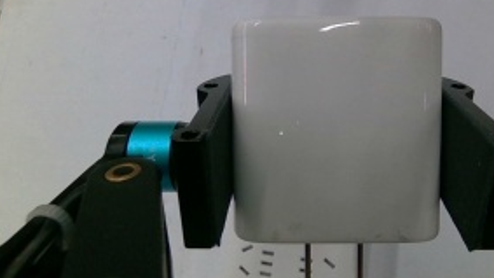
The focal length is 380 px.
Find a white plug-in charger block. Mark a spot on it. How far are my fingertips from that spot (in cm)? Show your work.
Where the fingertips would meet: at (329, 124), depth ≈ 11.4 cm
White plug-in charger block: at (336, 77), depth ≈ 7.3 cm
Ahead = object depth - fingertip depth = 7.3 - 11.4 = -4.1 cm
Right of the fingertips ≈ -0.2 cm
Down from the fingertips ≈ -1.2 cm
Straight-line distance = sqrt(ahead^2 + right^2 + down^2) = sqrt((-4.1)^2 + (-0.2)^2 + (-1.2)^2) = 4.3 cm
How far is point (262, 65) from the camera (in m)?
0.073
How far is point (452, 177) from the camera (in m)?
0.075
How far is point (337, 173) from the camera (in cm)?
7.3
